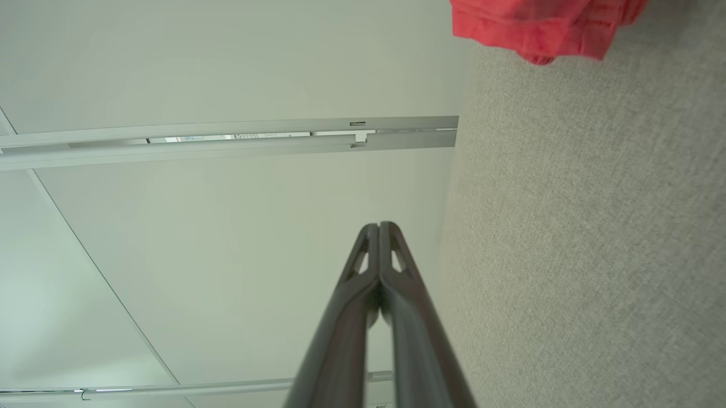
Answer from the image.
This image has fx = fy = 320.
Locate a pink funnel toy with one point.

I can't find the pink funnel toy in this picture.

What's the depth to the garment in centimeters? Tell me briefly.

From the viewpoint of this photo, the garment is 10.4 cm away.

